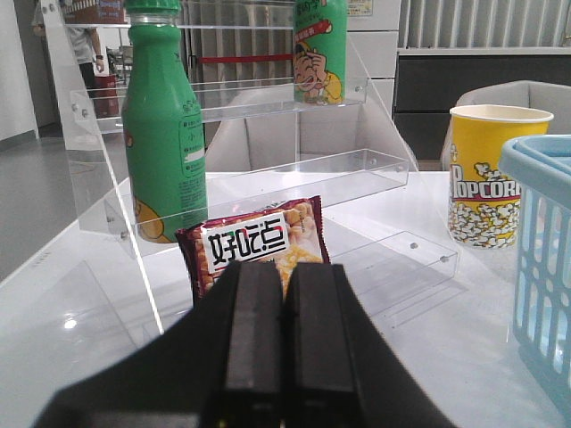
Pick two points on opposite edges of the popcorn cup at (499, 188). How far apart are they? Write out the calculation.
Physical span ≈ 19.4 cm
Endpoints: (499, 247), (501, 106)
Apparent span = √((501 - 499)² + (247 - 106)²) = 141 px
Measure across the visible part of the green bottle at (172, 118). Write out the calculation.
Physical span ≈ 6.3 cm
Endpoints: (123, 124), (201, 115)
Apparent span = √((201 - 123)² + (124 - 115)²) = 79 px
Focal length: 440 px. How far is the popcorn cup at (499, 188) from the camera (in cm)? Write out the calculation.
Depth = focal length · physical span / apparent span = 440 · 19.4 / 141 = 60.5 cm
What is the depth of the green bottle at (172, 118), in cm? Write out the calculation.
Depth = focal length · physical span / apparent span = 440 · 6.3 / 79 = 35.1 cm
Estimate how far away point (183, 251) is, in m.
0.35
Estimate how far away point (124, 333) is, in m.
0.43
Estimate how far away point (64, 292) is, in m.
0.50
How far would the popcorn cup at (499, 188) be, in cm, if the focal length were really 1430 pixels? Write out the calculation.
Depth = focal length · physical span / apparent span = 1430 · 19.4 / 141 = 196.8 cm
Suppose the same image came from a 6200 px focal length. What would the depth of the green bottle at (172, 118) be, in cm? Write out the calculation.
Depth = focal length · physical span / apparent span = 6200 · 6.3 / 79 = 494.4 cm
